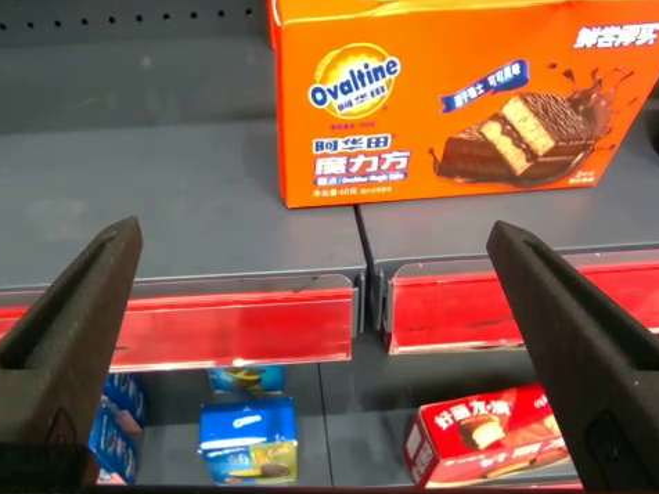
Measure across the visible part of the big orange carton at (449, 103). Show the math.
Actual size ≈ 17.4 cm
Edges: (277, 103), (643, 103)
Apparent size = 643 − 277 = 366 px
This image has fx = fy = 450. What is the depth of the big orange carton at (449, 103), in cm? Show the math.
Depth = focal length × actual size / apparent size = 450 × 17.4 / 366 = 21.4 cm
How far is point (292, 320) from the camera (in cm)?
22.4
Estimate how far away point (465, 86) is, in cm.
20.3
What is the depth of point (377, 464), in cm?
55.3
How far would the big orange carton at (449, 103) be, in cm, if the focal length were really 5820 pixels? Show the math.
Depth = focal length × actual size / apparent size = 5820 × 17.4 / 366 = 276.7 cm
